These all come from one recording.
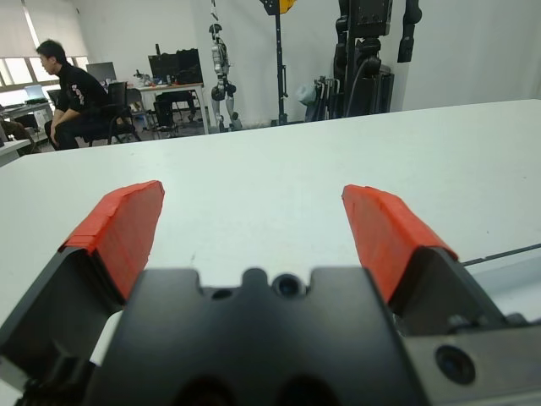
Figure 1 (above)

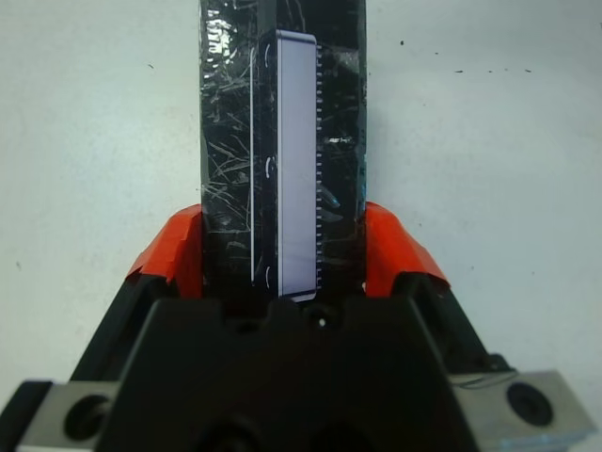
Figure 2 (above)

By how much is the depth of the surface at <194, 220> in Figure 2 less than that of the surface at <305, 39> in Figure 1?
2.52 m
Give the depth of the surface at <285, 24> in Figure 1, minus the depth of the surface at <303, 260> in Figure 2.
2.48 m
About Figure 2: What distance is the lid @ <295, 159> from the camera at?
Roughly 0.10 m
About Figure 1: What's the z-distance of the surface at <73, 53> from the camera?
Roughly 3.75 m
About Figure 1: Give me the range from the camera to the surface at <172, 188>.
Roughly 0.37 m
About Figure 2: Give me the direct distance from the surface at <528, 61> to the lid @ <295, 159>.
Roughly 0.16 m
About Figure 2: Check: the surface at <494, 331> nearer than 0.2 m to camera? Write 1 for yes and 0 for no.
1
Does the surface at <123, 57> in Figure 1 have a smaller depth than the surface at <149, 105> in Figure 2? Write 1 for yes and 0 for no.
0
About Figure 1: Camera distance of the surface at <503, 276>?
Roughly 0.18 m
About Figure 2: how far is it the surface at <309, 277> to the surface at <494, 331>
Roughly 0.10 m
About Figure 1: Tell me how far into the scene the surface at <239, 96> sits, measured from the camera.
Roughly 2.91 m
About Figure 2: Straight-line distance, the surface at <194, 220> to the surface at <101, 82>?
Roughly 0.12 m
